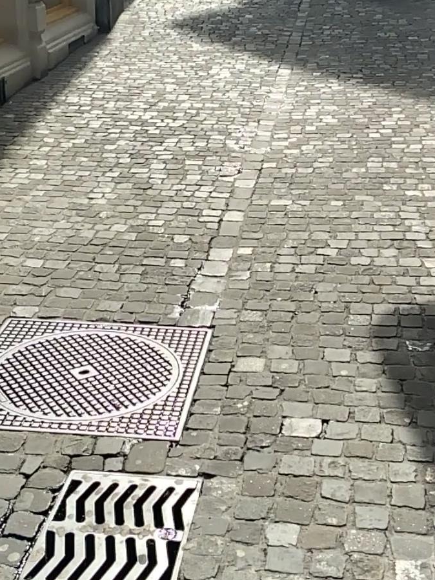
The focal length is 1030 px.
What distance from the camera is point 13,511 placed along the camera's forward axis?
9.27 ft

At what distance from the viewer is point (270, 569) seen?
103 inches

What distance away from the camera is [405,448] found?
3.09 metres

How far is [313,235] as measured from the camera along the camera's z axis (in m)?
4.77

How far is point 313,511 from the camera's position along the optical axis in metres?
2.82

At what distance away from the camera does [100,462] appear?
120 inches

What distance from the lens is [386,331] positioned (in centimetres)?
384

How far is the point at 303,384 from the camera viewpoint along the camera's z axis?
11.5ft

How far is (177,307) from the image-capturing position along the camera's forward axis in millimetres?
4116
